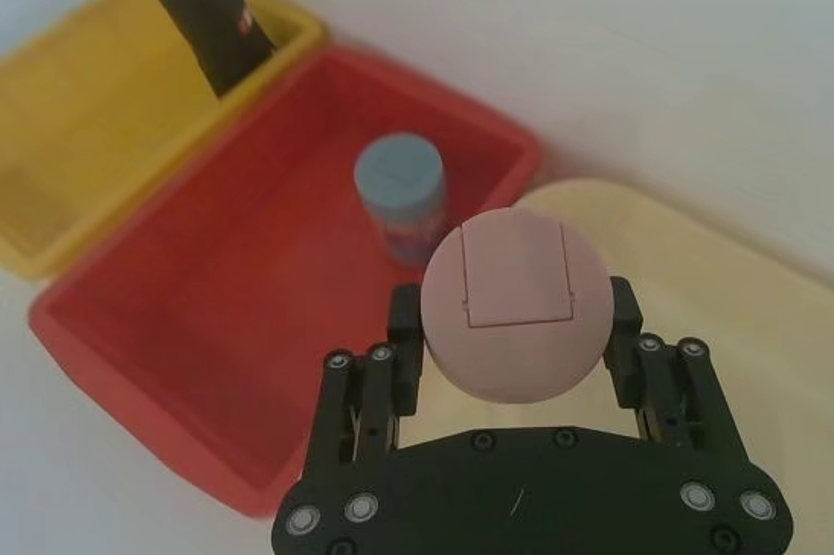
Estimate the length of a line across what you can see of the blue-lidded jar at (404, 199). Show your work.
True size: about 4.6 cm
Opposite edges: (370, 217), (444, 180)
Size in pixels = sqrt((444 - 370)^2 + (217 - 180)^2) = 83 px
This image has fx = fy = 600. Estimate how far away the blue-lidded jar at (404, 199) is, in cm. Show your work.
Depth = focal length * true size / size in pixels = 600 * 4.6 / 83 = 33.3 cm
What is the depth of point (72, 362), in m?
0.29
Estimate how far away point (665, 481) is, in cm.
10.5
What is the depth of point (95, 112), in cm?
47.0
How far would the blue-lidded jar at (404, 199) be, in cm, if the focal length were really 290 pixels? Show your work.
Depth = focal length * true size / size in pixels = 290 * 4.6 / 83 = 16.1 cm
